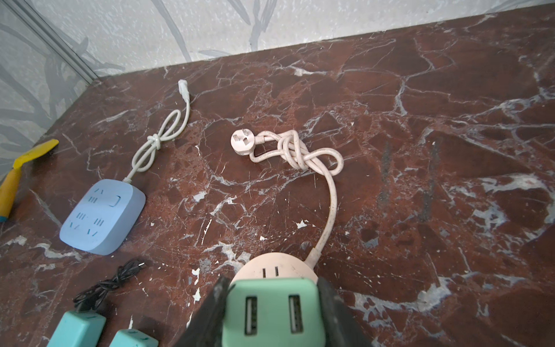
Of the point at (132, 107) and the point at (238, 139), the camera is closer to the point at (238, 139).
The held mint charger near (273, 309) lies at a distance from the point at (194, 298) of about 0.19m.
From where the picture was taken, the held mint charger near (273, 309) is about 0.08m away.
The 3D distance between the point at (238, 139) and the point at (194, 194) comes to 0.10m.
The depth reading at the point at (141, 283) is 0.25m.
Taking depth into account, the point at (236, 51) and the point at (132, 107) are 0.29m apart.
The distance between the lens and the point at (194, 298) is 0.22m.
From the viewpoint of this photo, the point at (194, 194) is 0.30m away.
